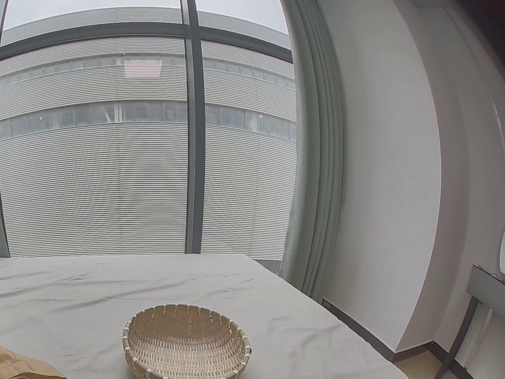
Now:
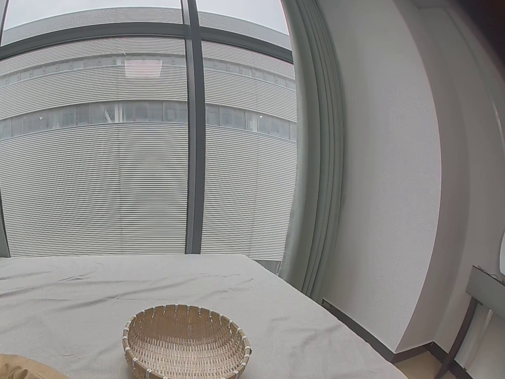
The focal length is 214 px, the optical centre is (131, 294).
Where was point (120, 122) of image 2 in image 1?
[119, 122]
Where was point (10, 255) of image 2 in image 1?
[10, 255]
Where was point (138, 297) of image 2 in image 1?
[138, 297]
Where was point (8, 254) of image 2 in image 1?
[8, 254]
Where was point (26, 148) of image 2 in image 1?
[26, 148]
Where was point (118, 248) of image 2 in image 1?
[118, 248]
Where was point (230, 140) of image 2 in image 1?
[230, 140]
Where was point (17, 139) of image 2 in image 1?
[17, 139]
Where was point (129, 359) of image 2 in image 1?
[129, 359]
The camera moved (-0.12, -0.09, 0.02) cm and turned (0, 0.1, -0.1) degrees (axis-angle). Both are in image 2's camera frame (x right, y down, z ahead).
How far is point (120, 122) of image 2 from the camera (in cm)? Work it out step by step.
In image 1: (119, 122)
Lens distortion: too large to triangulate
Depth by eye ≈ 118.5 cm
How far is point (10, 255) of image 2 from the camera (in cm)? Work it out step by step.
In image 1: (10, 255)
Lens distortion: too large to triangulate
Depth by eye ≈ 147.8 cm
